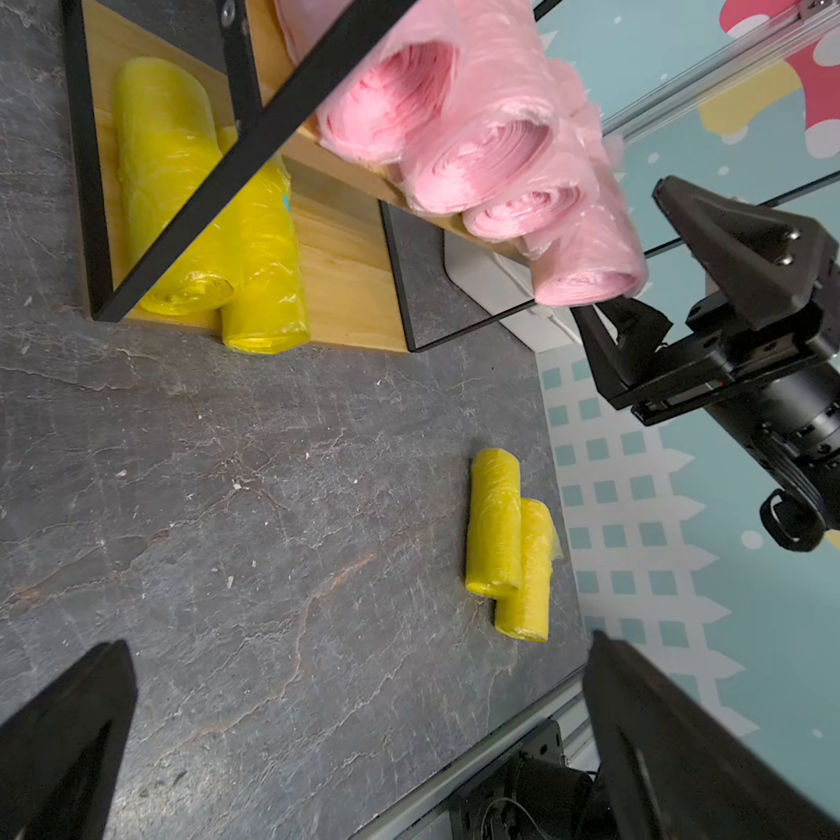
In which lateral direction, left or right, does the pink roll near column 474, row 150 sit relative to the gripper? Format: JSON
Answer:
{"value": "right"}
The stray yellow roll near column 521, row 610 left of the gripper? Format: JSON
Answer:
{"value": false}
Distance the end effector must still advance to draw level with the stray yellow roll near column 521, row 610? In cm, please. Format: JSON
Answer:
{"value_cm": 25.4}
